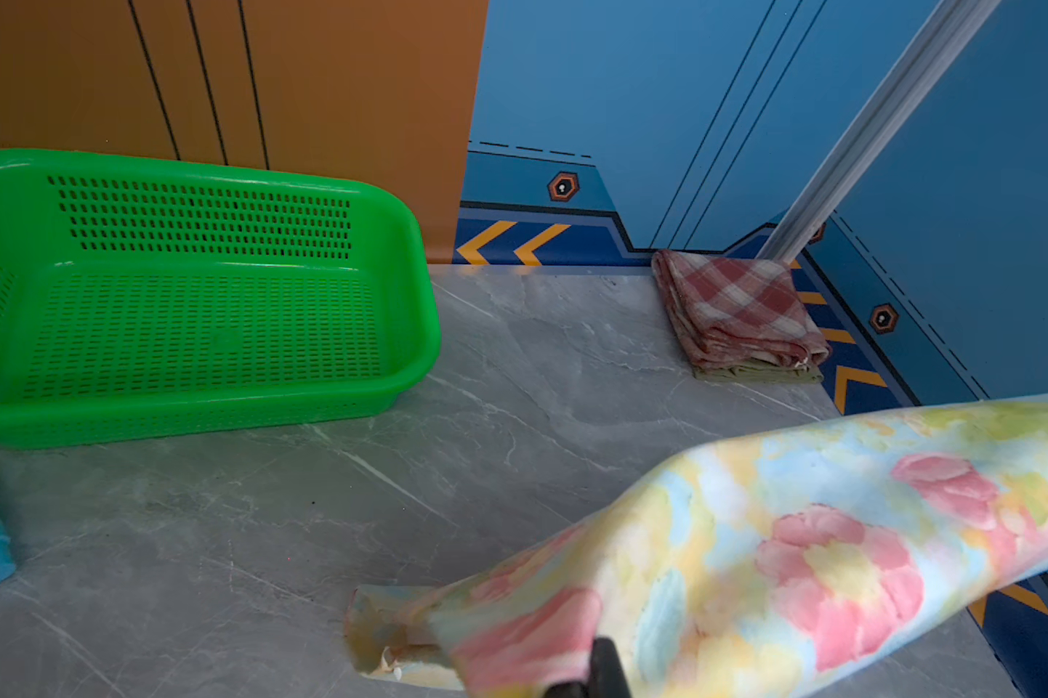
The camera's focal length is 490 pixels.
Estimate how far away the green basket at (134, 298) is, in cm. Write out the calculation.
True size ≈ 25.0 cm
Edges: (174, 162), (174, 434)
Size in pixels = 434 - 162 = 272 px
Depth = focal length · true size / size in pixels = 490 · 25.0 / 272 = 45.0 cm
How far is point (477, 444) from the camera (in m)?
0.53
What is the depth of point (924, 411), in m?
0.18
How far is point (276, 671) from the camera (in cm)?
36.9
